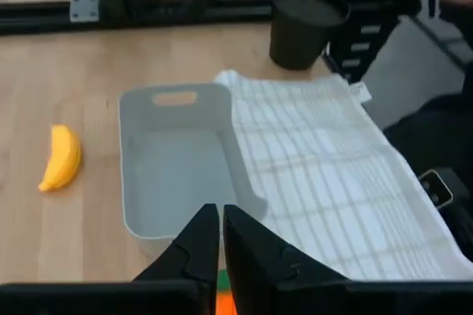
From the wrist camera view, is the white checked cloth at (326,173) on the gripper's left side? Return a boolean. false
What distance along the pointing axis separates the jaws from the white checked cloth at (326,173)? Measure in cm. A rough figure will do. About 27 cm.
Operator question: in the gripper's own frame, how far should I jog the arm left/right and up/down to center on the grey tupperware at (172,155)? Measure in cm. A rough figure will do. In the end effector's frame, pointing the fingers straight at the grey tupperware at (172,155) calls for a shift of 4 cm to the left and 7 cm down.
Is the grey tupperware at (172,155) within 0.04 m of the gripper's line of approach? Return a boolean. false
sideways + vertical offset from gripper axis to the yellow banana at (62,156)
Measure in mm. The alignment correction needed for the yellow banana at (62,156) in the gripper frame is 171 mm to the left and 60 mm down.
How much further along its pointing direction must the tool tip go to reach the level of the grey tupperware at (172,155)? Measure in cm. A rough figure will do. 30 cm more.
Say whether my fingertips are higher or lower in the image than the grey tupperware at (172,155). In the image, the fingertips appear lower than the grey tupperware at (172,155).
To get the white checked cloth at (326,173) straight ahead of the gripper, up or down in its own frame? To aim directly at the white checked cloth at (326,173), the end effector must shift, in its own frame, down.
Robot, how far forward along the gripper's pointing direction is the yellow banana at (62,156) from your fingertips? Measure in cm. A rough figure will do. Roughly 26 cm.
